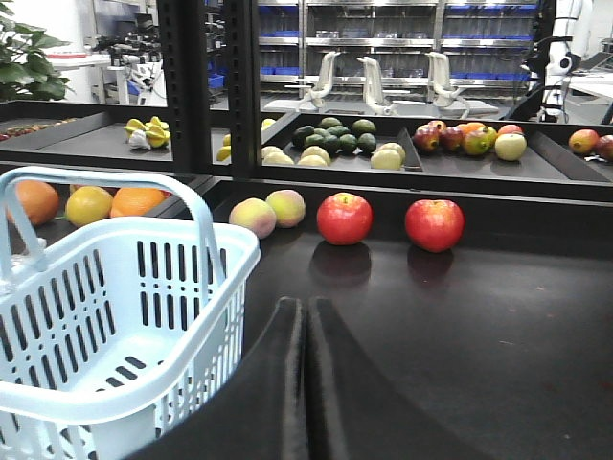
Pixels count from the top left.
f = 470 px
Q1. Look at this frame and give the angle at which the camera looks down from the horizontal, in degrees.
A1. 23 deg

